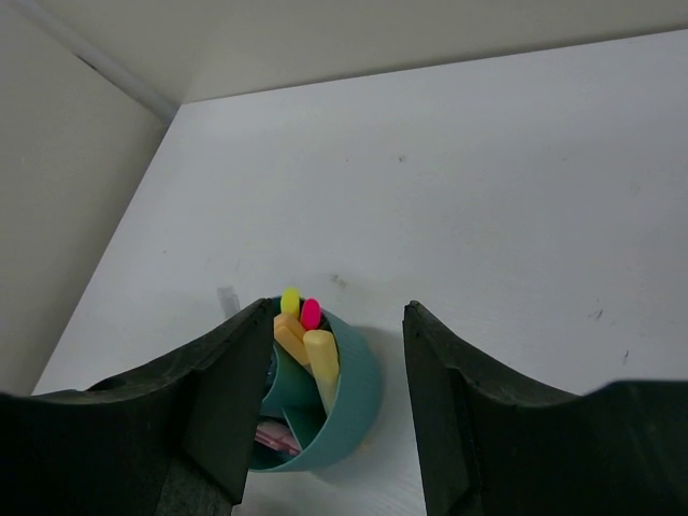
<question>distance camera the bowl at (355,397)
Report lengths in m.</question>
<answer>0.348 m</answer>
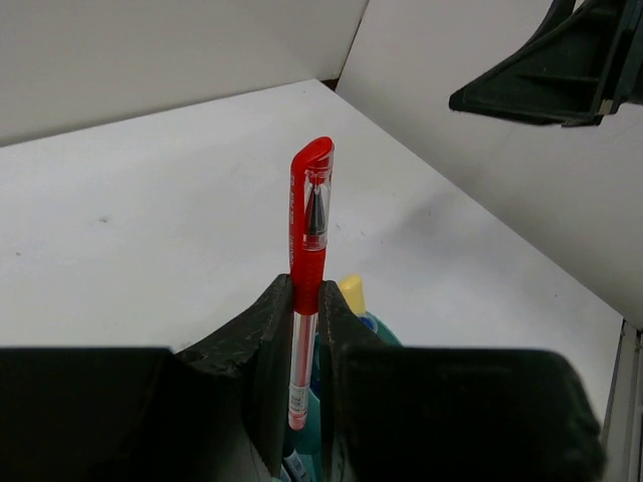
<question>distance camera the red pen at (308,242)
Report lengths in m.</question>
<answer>0.129 m</answer>
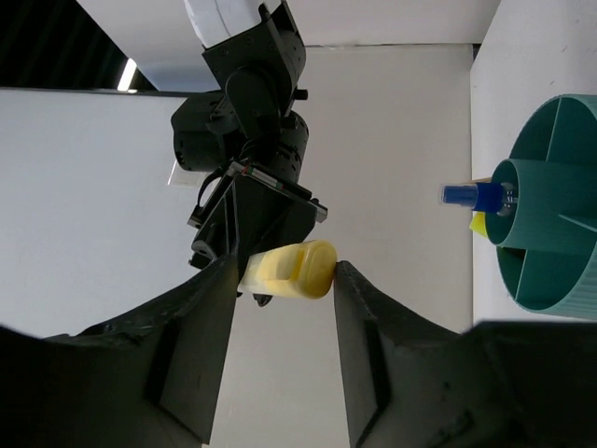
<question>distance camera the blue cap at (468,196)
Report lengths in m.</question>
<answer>0.267 m</answer>
